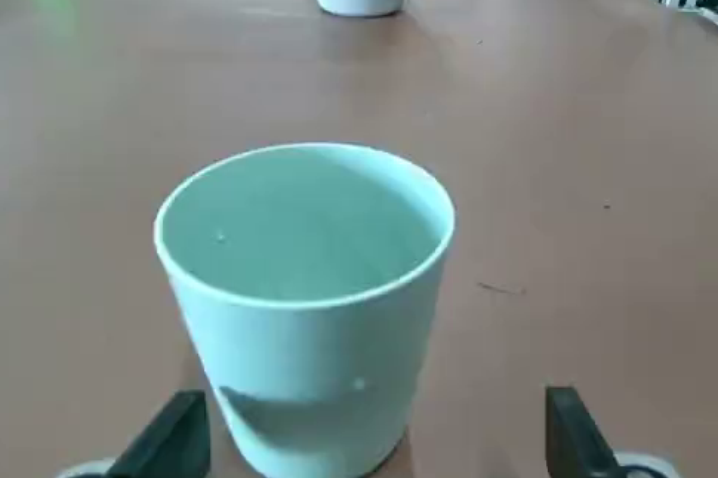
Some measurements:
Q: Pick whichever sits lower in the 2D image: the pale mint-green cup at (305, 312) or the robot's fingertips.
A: the robot's fingertips
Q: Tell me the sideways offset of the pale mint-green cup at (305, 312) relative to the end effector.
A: 0.014 m to the left
